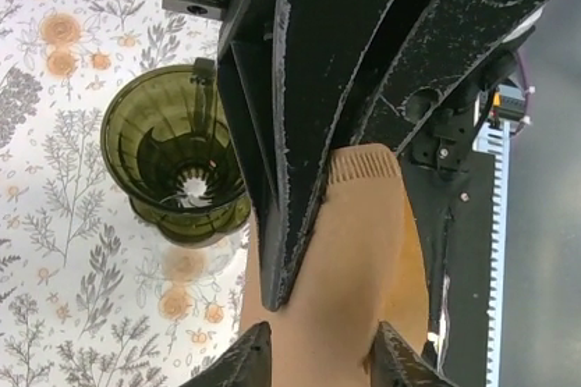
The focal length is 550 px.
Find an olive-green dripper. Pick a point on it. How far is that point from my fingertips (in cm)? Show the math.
Where the fingertips would meet: pixel (318, 336), depth ≈ 14.9 cm
Olive-green dripper: pixel (167, 148), depth ≈ 39.2 cm
Ahead = object depth - fingertip depth = 39.2 - 14.9 = 24.3 cm
Right of the fingertips ≈ -11.2 cm
Down from the fingertips ≈ -10.3 cm
Total distance = sqrt(ahead^2 + right^2 + down^2) = sqrt(24.3^2 + (-11.2)^2 + (-10.3)^2) = 28.7 cm
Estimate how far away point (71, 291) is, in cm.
50.7
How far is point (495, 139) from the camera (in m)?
0.63
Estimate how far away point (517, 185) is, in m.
0.62
